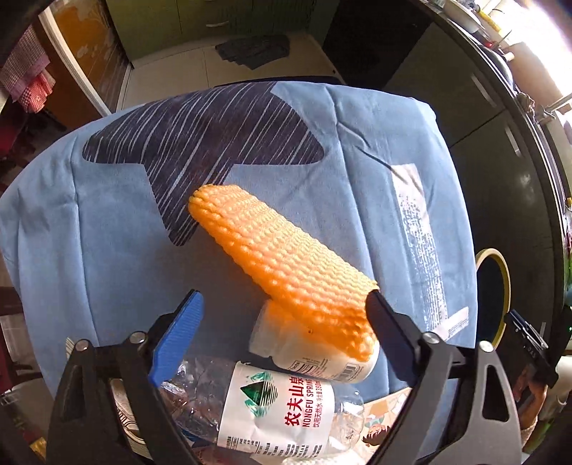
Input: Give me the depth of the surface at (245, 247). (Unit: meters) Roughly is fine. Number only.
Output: 0.11
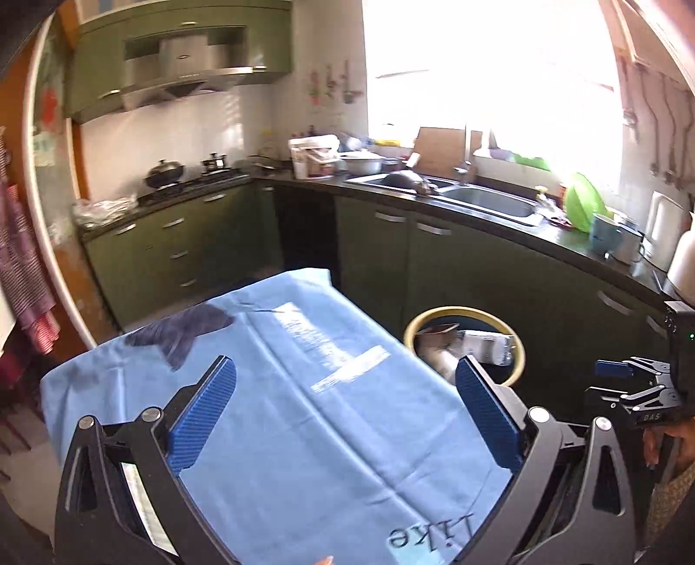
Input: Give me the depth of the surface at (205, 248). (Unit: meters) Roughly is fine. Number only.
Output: 1.67
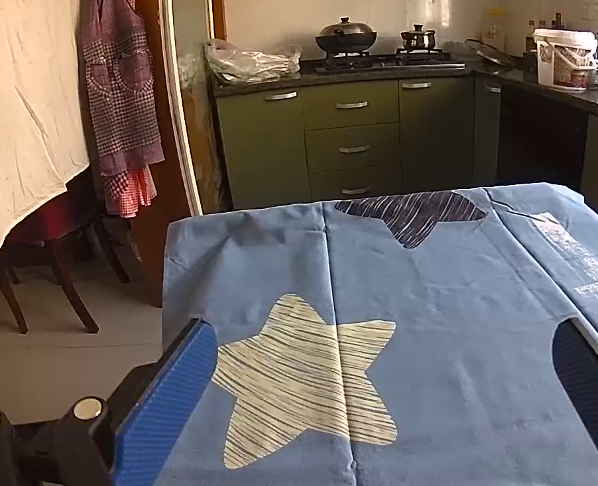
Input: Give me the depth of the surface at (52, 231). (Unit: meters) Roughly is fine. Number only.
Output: 1.41
